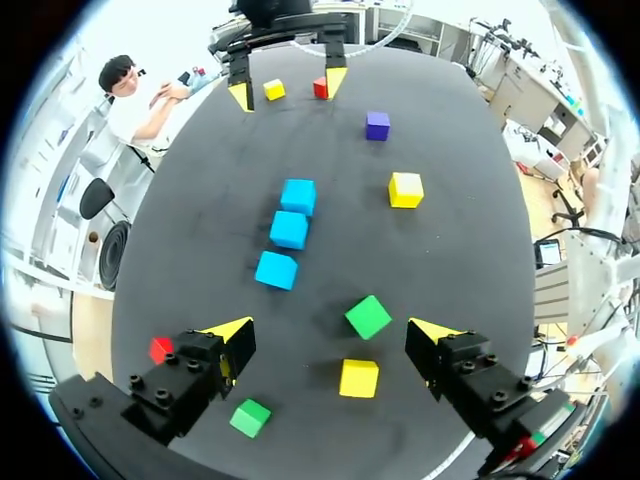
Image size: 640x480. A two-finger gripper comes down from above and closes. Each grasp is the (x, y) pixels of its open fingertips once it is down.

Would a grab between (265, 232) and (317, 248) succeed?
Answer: Yes

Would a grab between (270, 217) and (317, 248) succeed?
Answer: Yes

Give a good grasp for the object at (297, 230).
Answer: [[267, 229], [318, 236]]

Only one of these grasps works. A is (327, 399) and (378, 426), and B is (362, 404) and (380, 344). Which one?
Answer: B

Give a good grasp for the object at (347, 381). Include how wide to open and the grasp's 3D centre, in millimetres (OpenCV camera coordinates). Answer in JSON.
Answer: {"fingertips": [[330, 372], [383, 376]], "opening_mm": 53, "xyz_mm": [27, 128, 178]}

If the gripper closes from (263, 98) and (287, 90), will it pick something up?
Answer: Yes

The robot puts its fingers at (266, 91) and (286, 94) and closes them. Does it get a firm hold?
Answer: Yes

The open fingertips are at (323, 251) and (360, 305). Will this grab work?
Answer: No

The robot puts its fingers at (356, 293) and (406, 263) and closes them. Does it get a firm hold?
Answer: No

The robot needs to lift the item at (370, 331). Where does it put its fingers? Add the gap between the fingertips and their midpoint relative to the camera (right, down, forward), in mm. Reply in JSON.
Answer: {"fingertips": [[344, 332], [387, 300]], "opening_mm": 53, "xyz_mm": [36, 71, 196]}

